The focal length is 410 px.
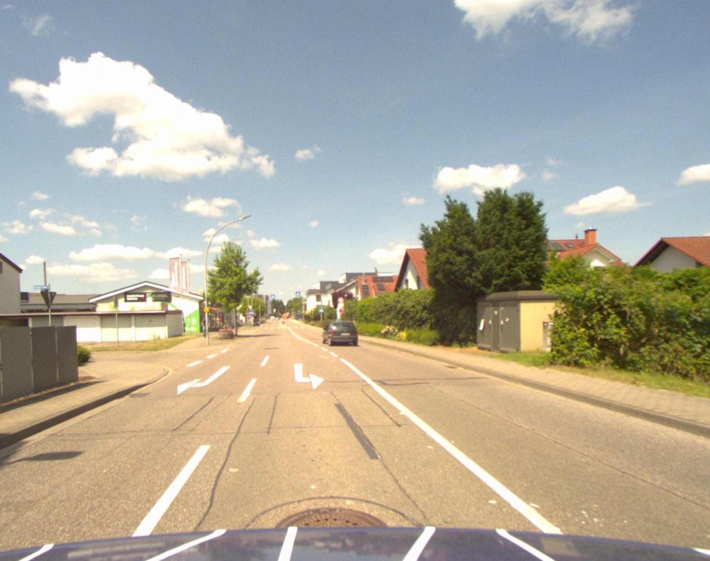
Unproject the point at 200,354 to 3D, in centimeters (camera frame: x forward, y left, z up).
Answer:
(1943, 785, -372)

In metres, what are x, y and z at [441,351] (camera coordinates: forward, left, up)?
(17.77, -3.55, -3.08)

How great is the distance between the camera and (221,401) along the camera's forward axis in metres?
8.18

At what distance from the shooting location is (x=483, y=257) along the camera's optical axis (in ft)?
53.2

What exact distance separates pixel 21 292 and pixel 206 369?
130 feet

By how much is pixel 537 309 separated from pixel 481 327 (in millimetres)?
2633

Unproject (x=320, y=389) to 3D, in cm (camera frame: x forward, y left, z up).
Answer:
(941, 84, -259)

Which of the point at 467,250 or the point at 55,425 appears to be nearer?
the point at 55,425

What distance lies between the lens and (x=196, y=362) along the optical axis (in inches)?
612

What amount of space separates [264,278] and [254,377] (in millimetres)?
25407

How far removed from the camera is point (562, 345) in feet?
37.1

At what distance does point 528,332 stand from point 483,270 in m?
2.85

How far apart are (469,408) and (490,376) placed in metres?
3.42

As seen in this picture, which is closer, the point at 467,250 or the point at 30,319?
the point at 467,250

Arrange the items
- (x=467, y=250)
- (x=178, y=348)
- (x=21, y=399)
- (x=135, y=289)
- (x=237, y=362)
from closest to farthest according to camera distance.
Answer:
(x=21, y=399)
(x=237, y=362)
(x=467, y=250)
(x=178, y=348)
(x=135, y=289)

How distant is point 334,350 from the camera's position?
791 inches

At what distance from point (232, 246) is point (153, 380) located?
83.8 ft

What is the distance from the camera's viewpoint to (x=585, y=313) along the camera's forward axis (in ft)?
36.4

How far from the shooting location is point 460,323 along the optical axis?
1860 cm

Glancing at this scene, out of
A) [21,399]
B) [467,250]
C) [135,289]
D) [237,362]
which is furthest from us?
[135,289]

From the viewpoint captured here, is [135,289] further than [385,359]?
Yes

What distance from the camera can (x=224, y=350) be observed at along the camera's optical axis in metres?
21.1

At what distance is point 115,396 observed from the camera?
823 centimetres
